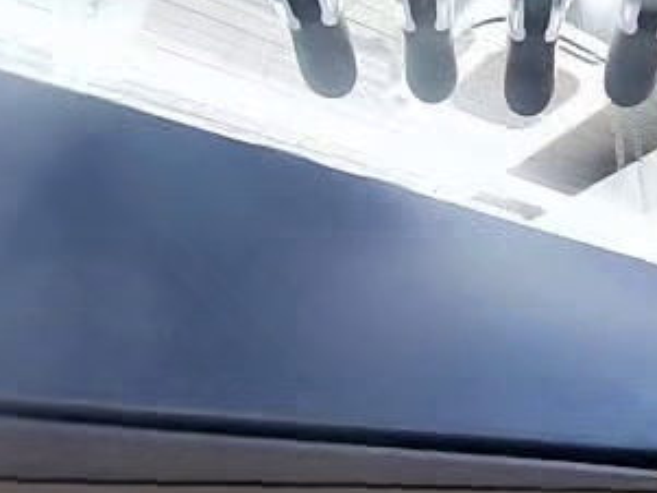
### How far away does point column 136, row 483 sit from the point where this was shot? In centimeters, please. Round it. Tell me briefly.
The distance between the lens and point column 136, row 483 is 9 centimeters.

